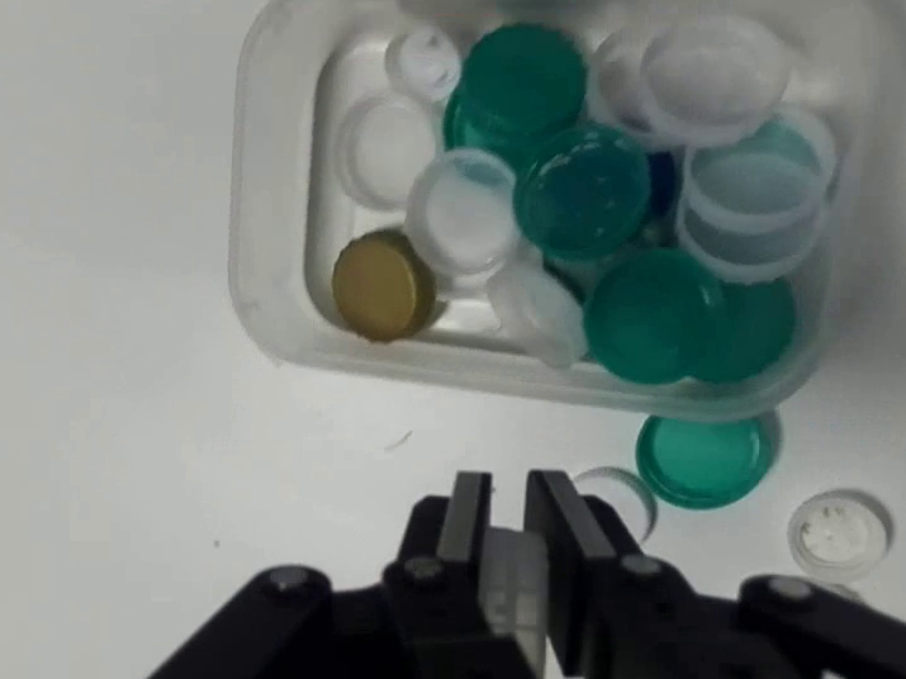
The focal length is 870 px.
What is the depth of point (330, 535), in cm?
35.1
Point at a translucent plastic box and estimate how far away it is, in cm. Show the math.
Position in the image: (328, 28)
Edges: (235, 168), (855, 202)
Apparent span = sqrt((855 - 235)^2 + (202 - 168)^2) = 621 px
Actual span ≈ 20.7 cm
Depth = focal length * actual span / apparent span = 870 * 20.7 / 621 = 29.0 cm
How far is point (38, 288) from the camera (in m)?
0.381
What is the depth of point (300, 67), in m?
0.315
